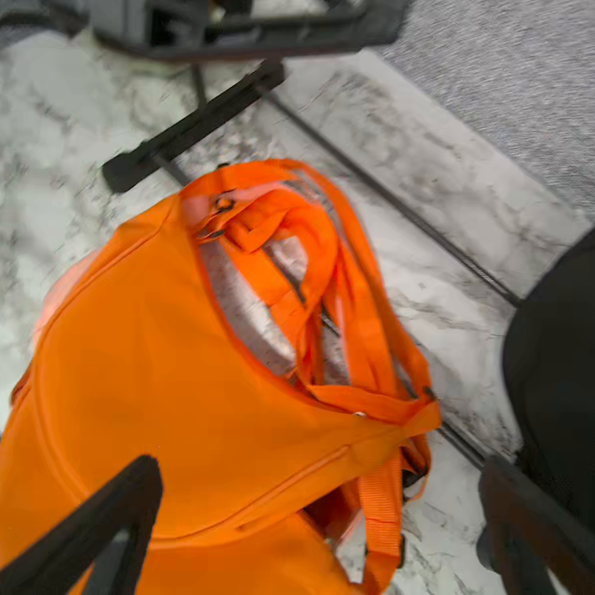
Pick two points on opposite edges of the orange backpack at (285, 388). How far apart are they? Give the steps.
Actual span ≈ 32.6 cm
Edge pixels: (36, 348), (439, 414)
Span in the image = sqrt((439 - 36)^2 + (414 - 348)^2) = 408 px
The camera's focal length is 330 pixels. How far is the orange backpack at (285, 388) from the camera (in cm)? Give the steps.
Depth = focal length * actual span / span in the image = 330 * 32.6 / 408 = 26.4 cm
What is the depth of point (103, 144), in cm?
45.3
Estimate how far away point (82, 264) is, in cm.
31.3
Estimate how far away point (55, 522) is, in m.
0.218
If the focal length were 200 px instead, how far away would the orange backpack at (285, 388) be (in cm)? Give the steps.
Depth = focal length * actual span / span in the image = 200 * 32.6 / 408 = 16.0 cm
